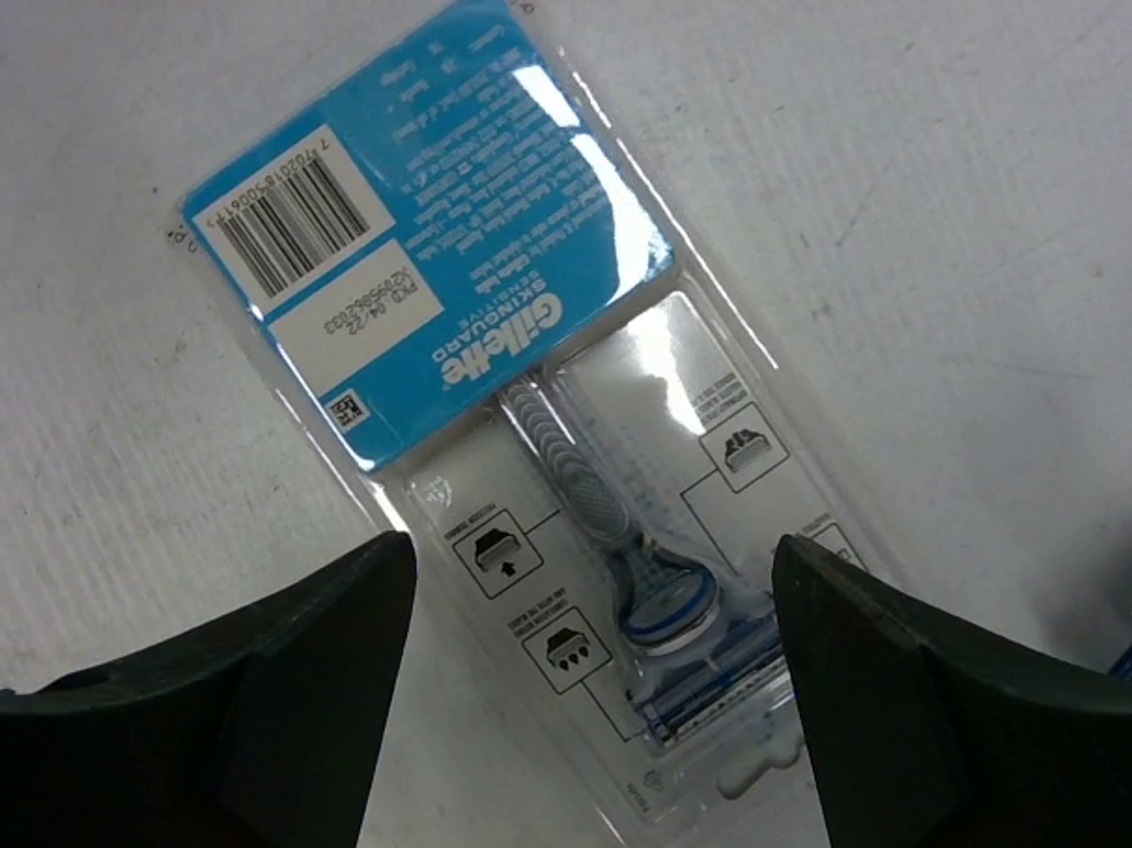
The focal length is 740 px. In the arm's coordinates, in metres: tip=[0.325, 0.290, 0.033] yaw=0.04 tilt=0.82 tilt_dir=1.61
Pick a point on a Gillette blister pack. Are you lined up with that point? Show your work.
Gillette blister pack: pixel (499, 335)
Going straight down, the gripper lands at: (580, 531)
Gap right in the picture ≈ -0.016 m
Gap up in the picture ≈ 0.042 m
Picture right, in the arm's axes = (cos(yaw), sin(yaw)) = (cos(0.04), sin(0.04)) = (0.999, 0.040)
Picture up, in the arm's axes = (-sin(yaw), cos(yaw)) = (-0.040, 0.999)
Move = gap right × picture right + gap up × picture up = -0.016 × (0.999, 0.040) + 0.042 × (-0.040, 0.999) = (-0.018, 0.041) m
New position = tip + move = (0.325, 0.290) + (-0.018, 0.041) = (0.307, 0.331) m
Length of the move = √((-0.018)² + 0.041²) = 0.045 m
Lined up (within 0.02 m)? 0.045 ≥ 0.02, so no
